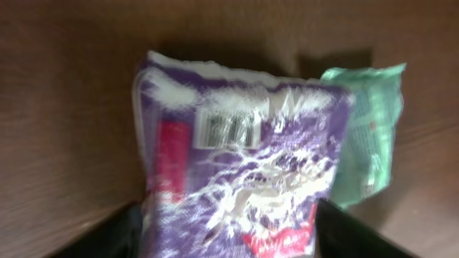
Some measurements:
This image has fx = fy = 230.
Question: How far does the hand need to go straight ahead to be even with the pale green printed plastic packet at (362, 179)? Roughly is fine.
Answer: 3 in

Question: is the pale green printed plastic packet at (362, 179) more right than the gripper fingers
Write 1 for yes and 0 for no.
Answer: 1

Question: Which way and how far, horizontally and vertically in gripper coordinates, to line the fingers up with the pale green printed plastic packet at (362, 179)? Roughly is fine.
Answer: 4 in right / 2 in down

